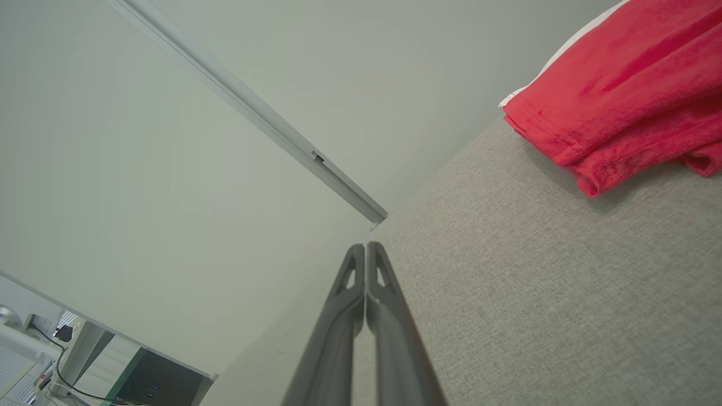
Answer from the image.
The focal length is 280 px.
[INFO] the garment @ (626, 96) to pixel (525, 94) dist: 10.1 cm
[INFO] deeper of the garment @ (626, 96) and pixel (654, 351): the garment @ (626, 96)
[INFO] real distance pixel (113, 159) to pixel (142, 29): 34.6 cm
[INFO] estimated depth of pixel (525, 94): 25.7 cm
[INFO] pixel (606, 97) camera distance: 17.7 cm
[INFO] distant one of pixel (113, 159), pixel (652, 210): pixel (113, 159)
[INFO] pixel (142, 29) depth from viewpoint: 59.1 cm
